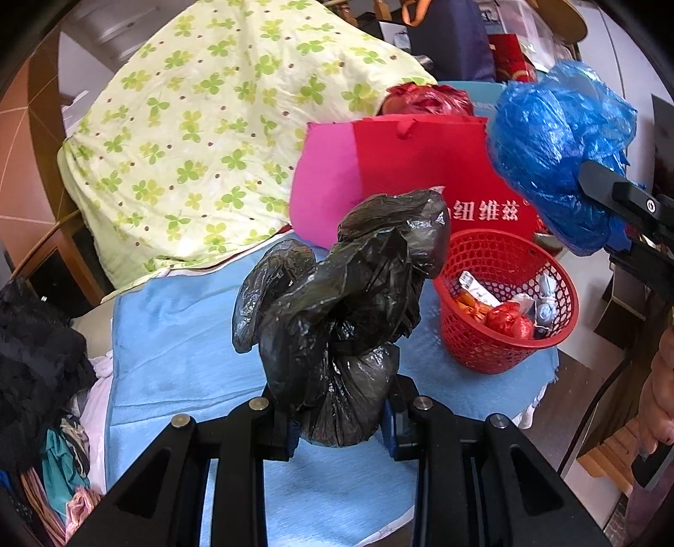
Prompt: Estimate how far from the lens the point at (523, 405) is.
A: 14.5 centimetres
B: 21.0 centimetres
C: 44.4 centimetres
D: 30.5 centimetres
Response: D

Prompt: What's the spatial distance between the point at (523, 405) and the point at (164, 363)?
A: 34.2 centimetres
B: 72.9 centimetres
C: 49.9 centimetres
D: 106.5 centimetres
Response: B

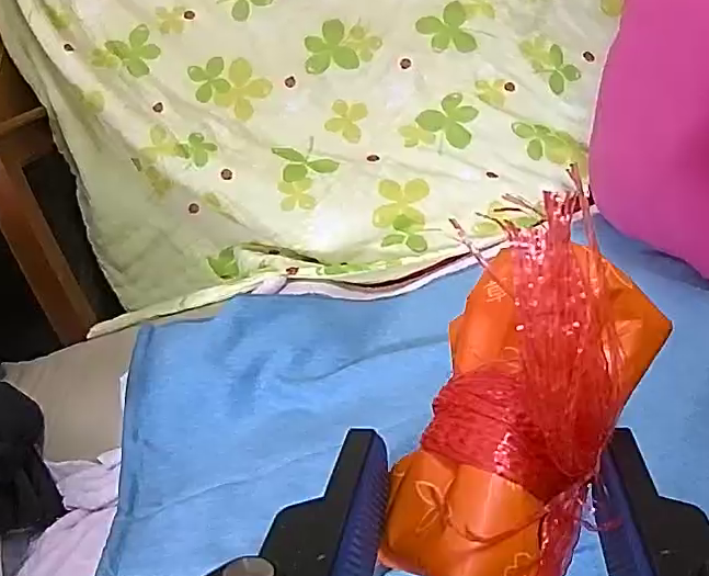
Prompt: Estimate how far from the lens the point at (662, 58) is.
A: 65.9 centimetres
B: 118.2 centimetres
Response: A

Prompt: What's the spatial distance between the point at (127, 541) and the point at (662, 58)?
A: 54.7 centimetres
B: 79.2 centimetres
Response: B

